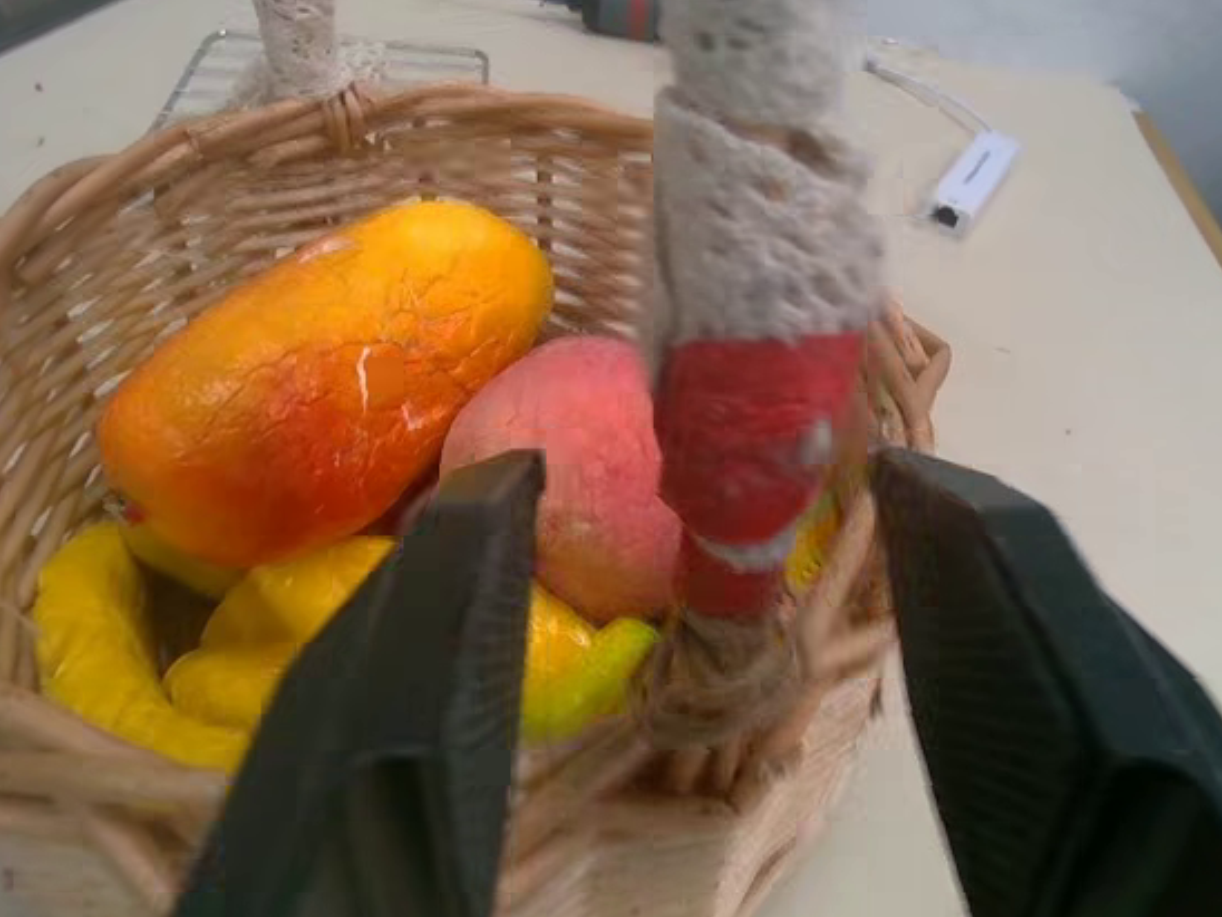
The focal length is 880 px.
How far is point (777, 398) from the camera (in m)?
0.077
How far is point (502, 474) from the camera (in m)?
0.083
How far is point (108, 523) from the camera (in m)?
0.208
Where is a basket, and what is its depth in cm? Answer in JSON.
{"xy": [97, 813], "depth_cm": 10.4}
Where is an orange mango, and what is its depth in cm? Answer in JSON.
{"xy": [279, 422], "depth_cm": 18.2}
